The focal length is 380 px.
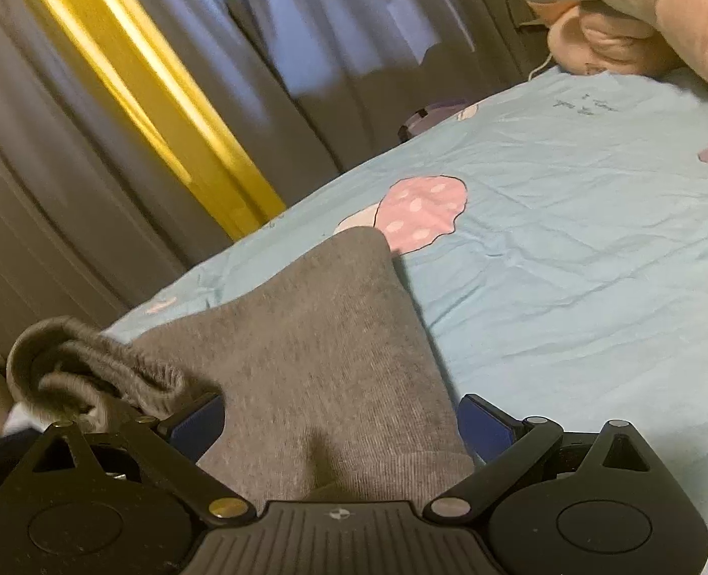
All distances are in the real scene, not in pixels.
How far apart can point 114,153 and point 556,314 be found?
4.438ft

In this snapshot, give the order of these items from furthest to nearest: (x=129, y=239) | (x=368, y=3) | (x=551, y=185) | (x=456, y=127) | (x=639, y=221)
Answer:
(x=129, y=239)
(x=368, y=3)
(x=456, y=127)
(x=551, y=185)
(x=639, y=221)

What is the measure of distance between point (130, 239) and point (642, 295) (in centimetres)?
139.0

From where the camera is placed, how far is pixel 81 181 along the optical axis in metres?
1.03

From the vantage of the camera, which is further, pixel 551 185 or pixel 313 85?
pixel 313 85

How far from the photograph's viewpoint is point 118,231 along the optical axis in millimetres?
1147

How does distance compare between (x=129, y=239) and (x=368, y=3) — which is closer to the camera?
(x=368, y=3)

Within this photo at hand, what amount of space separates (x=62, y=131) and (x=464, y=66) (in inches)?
54.63

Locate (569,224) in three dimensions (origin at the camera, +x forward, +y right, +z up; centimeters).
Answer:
(25.1, 16.2, 4.9)

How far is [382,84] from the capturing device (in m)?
1.13

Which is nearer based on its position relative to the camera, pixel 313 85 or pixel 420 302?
pixel 420 302

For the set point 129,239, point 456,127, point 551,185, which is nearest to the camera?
point 551,185

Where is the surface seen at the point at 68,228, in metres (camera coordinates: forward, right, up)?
(1.083, -1.028, 0.232)

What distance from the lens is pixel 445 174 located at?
39.8 centimetres

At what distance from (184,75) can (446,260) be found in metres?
1.10

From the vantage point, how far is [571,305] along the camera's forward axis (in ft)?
0.67

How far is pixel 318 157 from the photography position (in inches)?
45.82

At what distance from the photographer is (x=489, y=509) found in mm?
56

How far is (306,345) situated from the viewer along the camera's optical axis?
240 millimetres

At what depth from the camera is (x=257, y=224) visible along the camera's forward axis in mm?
1247

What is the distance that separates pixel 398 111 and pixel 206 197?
0.71m

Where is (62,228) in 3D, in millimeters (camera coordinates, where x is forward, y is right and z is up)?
(1075, -1058, 234)

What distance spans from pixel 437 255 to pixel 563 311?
120mm
